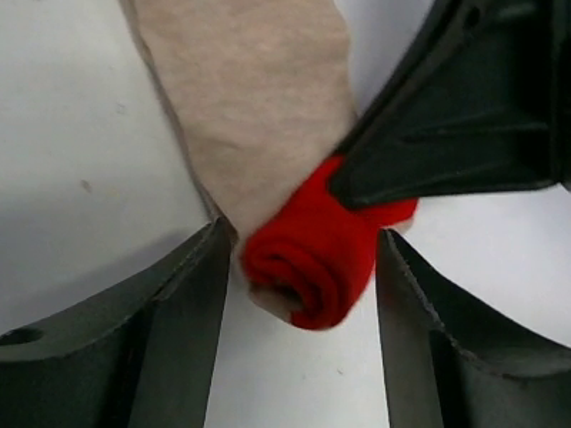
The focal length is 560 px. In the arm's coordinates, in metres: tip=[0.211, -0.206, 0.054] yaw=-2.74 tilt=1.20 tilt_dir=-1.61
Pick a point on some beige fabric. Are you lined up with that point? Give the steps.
Beige fabric: pixel (237, 24)
Where the gripper would land if lowered straight down: (200, 237)
Error right in the image ≈ 0.006 m
Error up in the image ≈ 0.071 m
Image right, in the arm's axes = (cos(yaw), sin(yaw)) = (cos(-2.74), sin(-2.74)) = (-0.920, -0.391)
Image up, in the arm's axes = (-sin(yaw), cos(yaw)) = (0.391, -0.920)
Move = error right · image right + error up · image up = 0.006 · (-0.920, -0.391) + 0.071 · (0.391, -0.920) = (0.022, -0.068) m
Target = tip + move = (0.211, -0.206) + (0.022, -0.068) = (0.233, -0.274) m
Distance to move = √(0.022² + (-0.068)²) = 0.071 m
Lined up (within 0.02 m)? 0.071 ≥ 0.02, so no
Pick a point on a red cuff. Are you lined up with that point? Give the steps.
Red cuff: pixel (314, 253)
Where the gripper would land if lowered straight down: (200, 237)
Error right in the image ≈ 0.016 m
Error up in the image ≈ -0.005 m
Image right, in the arm's axes = (cos(yaw), sin(yaw)) = (cos(-2.74), sin(-2.74)) = (-0.920, -0.391)
Image up, in the arm's axes = (-sin(yaw), cos(yaw)) = (0.391, -0.920)
Move = error right · image right + error up · image up = 0.016 · (-0.920, -0.391) + (-0.005) · (0.391, -0.920) = (-0.017, -0.002) m
Target = tip + move = (0.211, -0.206) + (-0.017, -0.002) = (0.194, -0.208) m
Distance to move = √((-0.017)² + (-0.002)²) = 0.017 m
Lined up (within 0.02 m)? 0.017 < 0.02, so yes
